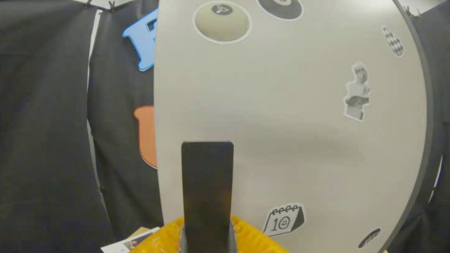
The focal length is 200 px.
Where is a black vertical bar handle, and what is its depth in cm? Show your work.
Pixel: (206, 227)
Opposite edges: (183, 211), (230, 211)
Size in the image = 230 - 183 = 47 px
True size: about 3.0 cm
Depth = focal length * true size / size in the image = 200 * 3.0 / 47 = 12.8 cm
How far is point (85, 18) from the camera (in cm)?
74.1
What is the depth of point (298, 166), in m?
0.156
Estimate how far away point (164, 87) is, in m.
0.157
